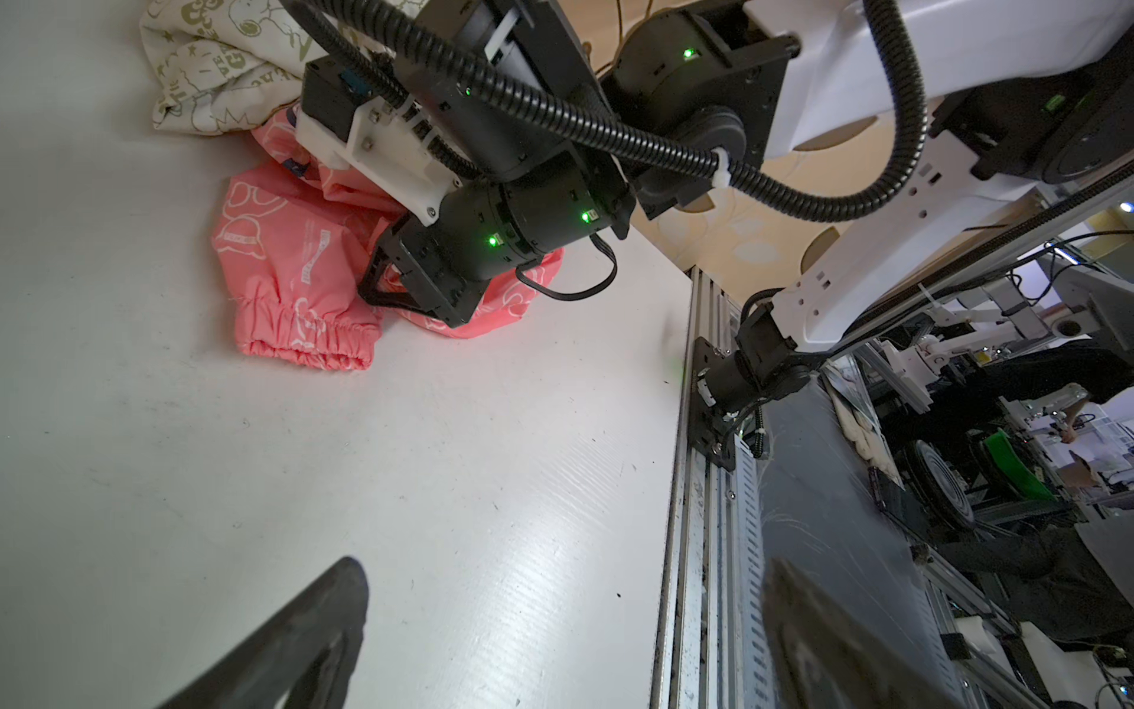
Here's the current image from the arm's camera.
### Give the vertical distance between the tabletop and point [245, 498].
0 cm

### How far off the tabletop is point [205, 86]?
5 cm

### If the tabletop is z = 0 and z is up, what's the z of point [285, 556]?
0 cm

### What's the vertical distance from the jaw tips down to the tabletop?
18 cm

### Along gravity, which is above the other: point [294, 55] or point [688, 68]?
Point [688, 68]

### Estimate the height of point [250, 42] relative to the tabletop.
8 cm

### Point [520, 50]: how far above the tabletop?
22 cm

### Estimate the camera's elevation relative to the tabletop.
27 cm

